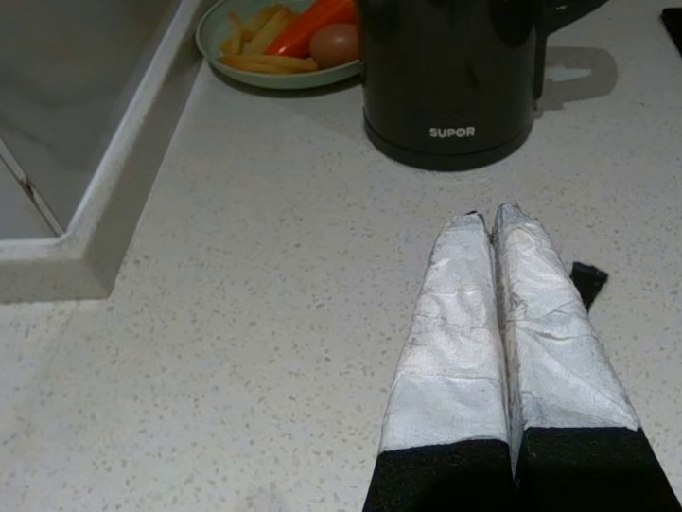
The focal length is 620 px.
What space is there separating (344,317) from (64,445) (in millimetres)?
173

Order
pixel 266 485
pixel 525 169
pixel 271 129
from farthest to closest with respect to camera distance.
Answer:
pixel 271 129 → pixel 525 169 → pixel 266 485

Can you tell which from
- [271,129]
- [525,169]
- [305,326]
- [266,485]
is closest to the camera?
[266,485]

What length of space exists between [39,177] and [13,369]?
11.9 cm

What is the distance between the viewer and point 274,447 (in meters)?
0.350

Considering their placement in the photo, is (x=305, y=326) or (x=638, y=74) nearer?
(x=305, y=326)

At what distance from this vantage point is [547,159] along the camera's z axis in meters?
0.477

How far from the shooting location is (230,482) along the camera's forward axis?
34.0cm

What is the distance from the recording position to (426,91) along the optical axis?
44.0 cm

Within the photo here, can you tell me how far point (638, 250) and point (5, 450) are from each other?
407 millimetres

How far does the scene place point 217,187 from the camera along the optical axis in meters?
0.506

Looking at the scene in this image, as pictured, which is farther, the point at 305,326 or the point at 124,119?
the point at 124,119

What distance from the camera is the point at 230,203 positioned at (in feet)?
1.613

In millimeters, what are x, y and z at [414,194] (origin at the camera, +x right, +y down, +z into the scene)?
(58, -47, 471)

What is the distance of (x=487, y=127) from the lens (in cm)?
45.8

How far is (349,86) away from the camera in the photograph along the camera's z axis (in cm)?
58.0

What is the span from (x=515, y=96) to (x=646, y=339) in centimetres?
20.5

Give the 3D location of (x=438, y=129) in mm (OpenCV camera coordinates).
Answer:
(74, -95, 458)

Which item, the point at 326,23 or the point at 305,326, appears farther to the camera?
the point at 326,23

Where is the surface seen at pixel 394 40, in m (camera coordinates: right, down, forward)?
(0.038, -0.148, 0.425)

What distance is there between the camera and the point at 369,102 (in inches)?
19.54

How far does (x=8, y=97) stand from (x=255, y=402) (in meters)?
0.222

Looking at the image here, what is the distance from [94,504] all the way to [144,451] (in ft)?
0.112
